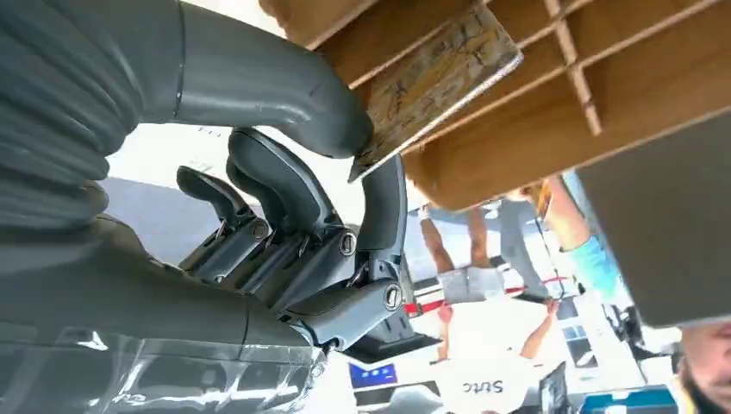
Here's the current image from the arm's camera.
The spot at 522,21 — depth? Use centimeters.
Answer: approx. 16.2cm
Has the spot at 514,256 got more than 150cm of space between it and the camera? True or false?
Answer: true
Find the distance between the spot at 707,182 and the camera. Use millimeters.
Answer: approx. 253mm
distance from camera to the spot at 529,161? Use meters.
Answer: approx. 0.221m
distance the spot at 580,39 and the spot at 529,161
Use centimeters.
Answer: approx. 7.2cm
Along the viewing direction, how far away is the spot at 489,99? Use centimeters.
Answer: approx. 18.8cm
